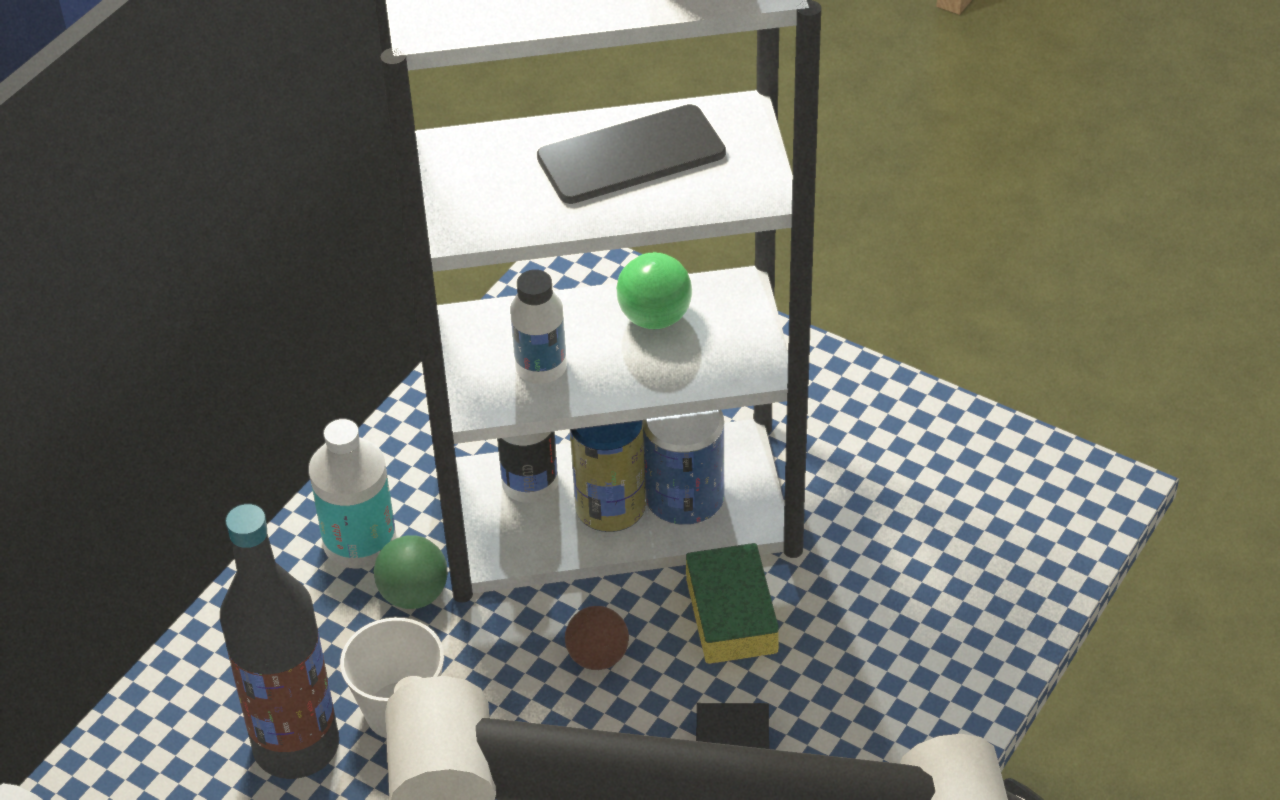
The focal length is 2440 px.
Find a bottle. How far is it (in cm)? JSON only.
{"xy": [351, 496], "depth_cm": 218.2}
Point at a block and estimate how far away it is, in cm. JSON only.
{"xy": [733, 724], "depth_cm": 209.4}
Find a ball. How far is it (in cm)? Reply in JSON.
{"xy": [410, 572], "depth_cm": 217.5}
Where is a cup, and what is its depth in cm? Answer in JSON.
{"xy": [388, 663], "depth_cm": 214.5}
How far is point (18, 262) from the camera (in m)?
2.18
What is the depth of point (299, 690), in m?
2.02
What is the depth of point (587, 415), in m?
2.08
